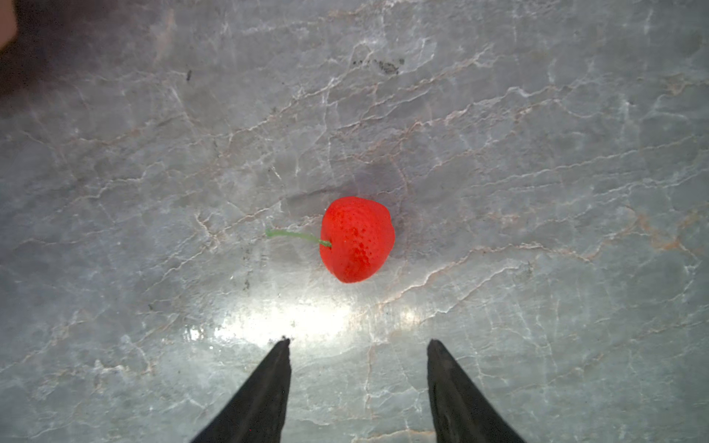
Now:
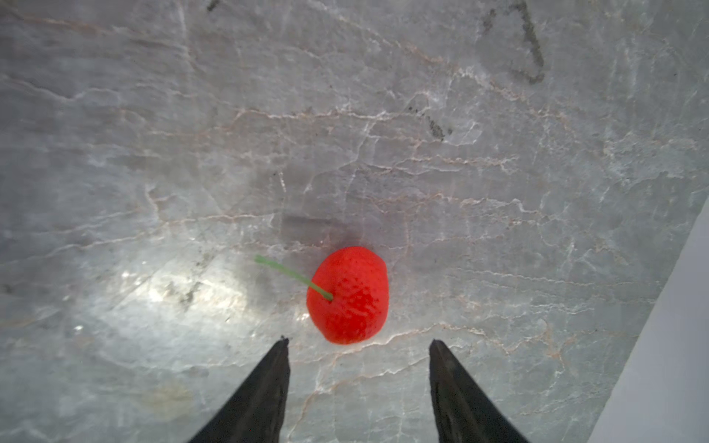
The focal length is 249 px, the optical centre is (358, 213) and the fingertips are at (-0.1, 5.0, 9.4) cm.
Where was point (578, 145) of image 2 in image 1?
out of view
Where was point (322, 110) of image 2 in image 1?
[284, 105]
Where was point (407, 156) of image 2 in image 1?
[369, 104]
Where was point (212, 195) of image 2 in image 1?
[235, 204]
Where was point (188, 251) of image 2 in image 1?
[235, 250]
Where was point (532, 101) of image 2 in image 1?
out of view
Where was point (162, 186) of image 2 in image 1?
[203, 211]
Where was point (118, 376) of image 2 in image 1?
[225, 354]
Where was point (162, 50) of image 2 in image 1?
[173, 121]
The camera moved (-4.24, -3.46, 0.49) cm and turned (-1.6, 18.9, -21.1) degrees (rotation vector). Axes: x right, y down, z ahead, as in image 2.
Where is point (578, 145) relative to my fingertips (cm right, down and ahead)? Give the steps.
Match in image 1: out of view, so can't triangulate
Estimated depth: about 15.8 cm
Right of the camera: about 14.0 cm
Down from the camera: about -4.0 cm
From the fingertips = (right, down, depth) - fingertips = (14.0, -4.0, 15.8) - (-0.1, 5.0, 9.4) = (14.1, -9.0, 6.4) cm
Between the fingers? no
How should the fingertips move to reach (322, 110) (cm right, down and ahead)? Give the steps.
Match in image 1: (284, 105)
Lens distortion: small
Without the rotation = (284, 105) rotated by (1.6, -18.9, 21.1) degrees = (238, 42)
Shift in x = 238 - 322 = -84 px
Pixels from centre = 238 - 358 = -120 px
Depth = (focal length * move right - pixels from centre * move ahead) / shift = (249 * (-4.24) - (-120) * 0.49) / (-84) = (-1055.76 - (-58.8)) / (-84) = -996.96 / (-84) = 11.9 cm
Right of the camera: about -1.7 cm
Down from the camera: about -4.6 cm
From the fingertips = (right, down, depth) - fingertips = (-1.7, -4.6, 11.9) - (-0.1, 5.0, 9.4) = (-1.6, -9.6, 2.5) cm
Between the fingers? no
